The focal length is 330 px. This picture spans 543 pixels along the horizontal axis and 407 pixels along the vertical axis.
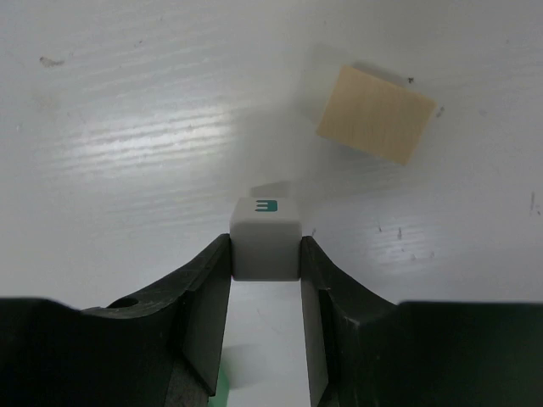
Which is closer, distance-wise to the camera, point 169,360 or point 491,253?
point 169,360

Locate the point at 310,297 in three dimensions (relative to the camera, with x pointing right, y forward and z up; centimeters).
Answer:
(0.8, 9.0, -2.6)

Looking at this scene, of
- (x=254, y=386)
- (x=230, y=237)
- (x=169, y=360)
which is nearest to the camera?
(x=169, y=360)

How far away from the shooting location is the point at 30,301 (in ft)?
0.113

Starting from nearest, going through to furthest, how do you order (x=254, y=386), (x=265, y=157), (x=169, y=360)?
1. (x=169, y=360)
2. (x=265, y=157)
3. (x=254, y=386)

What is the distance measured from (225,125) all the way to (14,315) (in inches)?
5.40

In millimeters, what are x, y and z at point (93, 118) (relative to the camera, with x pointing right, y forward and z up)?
(-90, 161, 40)

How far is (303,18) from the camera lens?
14.7 cm

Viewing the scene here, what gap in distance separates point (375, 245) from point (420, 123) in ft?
0.230

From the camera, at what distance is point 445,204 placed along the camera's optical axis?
17.4 centimetres

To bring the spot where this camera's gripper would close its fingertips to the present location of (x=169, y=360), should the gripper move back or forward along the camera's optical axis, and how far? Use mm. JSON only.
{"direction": "back", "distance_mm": 85}

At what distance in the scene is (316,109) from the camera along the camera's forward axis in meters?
0.160

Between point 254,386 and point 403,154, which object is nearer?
point 403,154

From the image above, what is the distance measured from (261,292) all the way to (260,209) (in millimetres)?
65

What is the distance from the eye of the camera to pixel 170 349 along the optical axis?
0.064 m

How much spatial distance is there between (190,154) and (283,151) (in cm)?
4.7

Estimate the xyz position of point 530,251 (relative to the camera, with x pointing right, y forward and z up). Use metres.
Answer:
(0.139, 0.182, -0.028)

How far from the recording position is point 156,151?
6.51 inches

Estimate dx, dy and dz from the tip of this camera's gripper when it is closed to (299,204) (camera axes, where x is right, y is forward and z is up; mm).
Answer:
(17, 25, 17)

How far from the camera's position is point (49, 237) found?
0.180m

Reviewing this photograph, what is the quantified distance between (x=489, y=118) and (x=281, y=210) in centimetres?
11.2

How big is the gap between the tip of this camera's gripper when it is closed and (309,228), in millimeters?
37

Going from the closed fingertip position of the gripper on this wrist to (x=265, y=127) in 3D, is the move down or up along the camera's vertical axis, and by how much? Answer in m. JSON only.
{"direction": "up", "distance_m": 0.055}

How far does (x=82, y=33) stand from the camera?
149 millimetres

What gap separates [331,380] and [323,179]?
11.6 cm

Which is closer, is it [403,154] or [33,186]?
[403,154]

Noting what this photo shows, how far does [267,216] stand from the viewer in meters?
0.138
